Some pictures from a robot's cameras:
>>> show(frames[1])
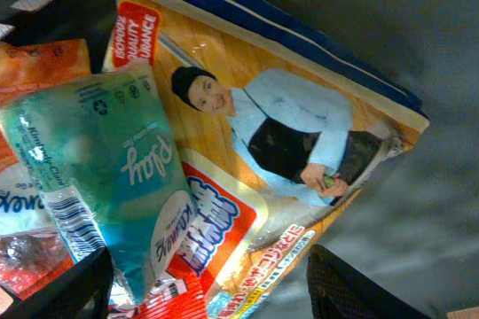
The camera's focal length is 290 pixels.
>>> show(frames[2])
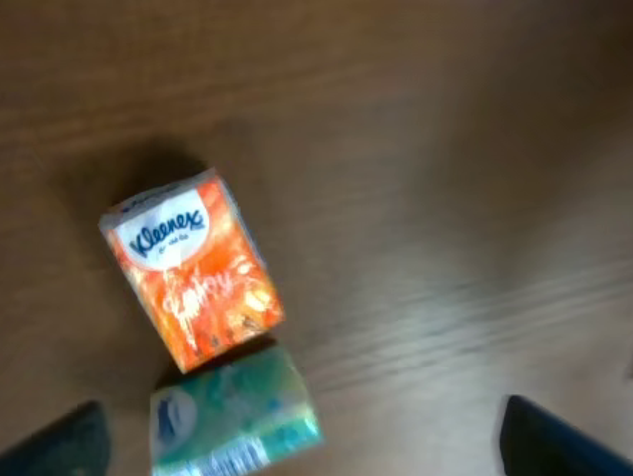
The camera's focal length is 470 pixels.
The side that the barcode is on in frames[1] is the left.
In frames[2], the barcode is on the left.
